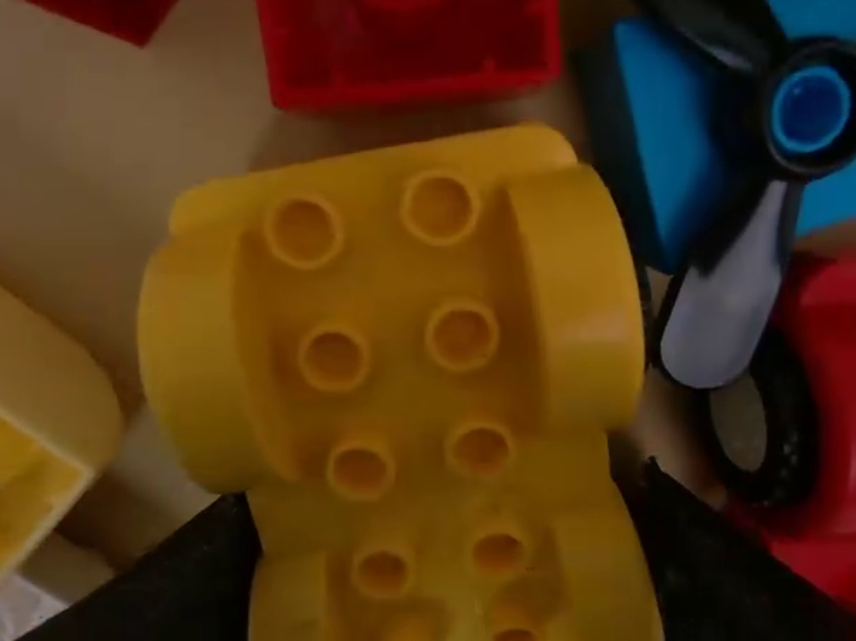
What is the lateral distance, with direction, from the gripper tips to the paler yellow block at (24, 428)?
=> My estimate is 57 millimetres to the left.
